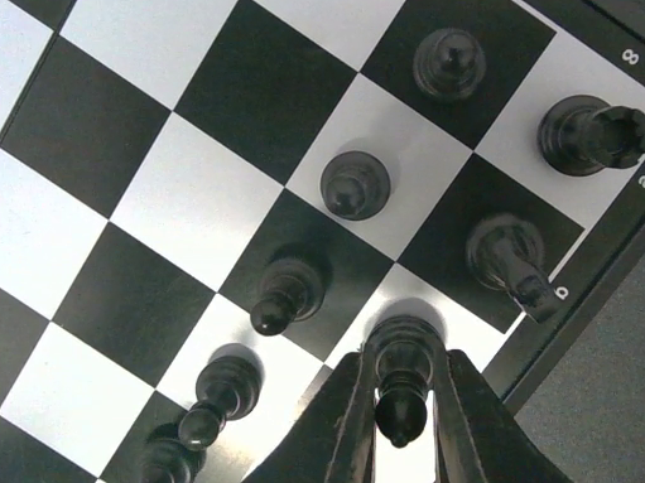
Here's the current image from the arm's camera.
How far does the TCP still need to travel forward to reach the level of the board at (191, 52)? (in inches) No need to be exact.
around 2in
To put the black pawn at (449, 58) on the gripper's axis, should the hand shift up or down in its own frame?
up
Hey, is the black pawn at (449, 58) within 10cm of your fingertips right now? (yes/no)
yes
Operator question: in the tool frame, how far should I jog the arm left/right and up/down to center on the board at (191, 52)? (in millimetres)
left 49mm; up 54mm
